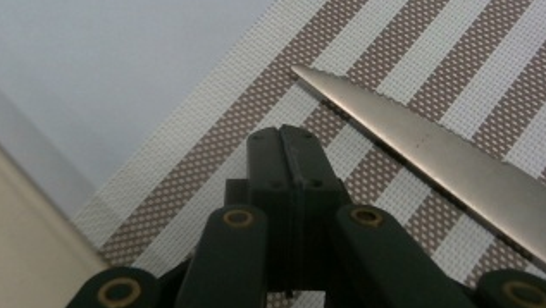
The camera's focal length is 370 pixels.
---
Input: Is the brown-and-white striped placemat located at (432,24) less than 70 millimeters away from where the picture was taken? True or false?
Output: False
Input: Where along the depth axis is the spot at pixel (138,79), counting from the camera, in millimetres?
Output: 129
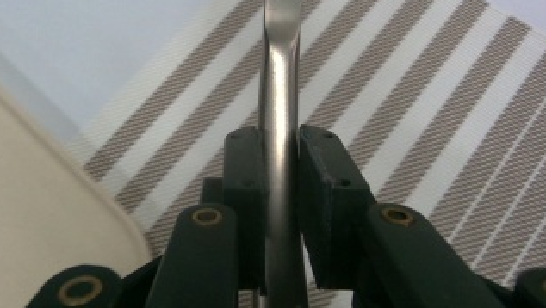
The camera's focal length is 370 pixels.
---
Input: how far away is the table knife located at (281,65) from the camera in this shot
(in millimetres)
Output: 113
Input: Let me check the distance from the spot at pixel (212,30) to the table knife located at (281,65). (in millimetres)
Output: 93
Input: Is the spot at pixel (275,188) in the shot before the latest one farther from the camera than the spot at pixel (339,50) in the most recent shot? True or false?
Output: False
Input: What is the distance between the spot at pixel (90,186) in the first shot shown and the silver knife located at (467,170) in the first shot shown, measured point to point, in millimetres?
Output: 122
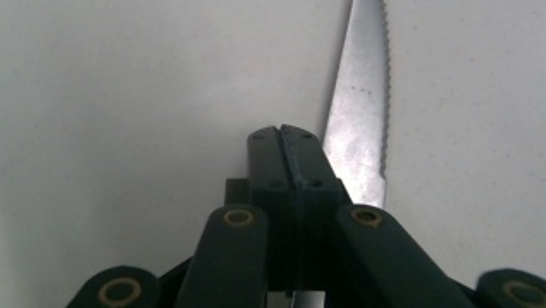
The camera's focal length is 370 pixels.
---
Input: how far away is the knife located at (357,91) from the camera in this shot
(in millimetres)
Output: 113
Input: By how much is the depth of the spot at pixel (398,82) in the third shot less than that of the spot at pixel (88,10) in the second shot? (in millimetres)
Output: 79
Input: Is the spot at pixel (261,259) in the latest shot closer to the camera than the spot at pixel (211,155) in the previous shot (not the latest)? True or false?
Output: True
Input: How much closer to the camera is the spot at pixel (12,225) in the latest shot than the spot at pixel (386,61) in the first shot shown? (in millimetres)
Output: 25
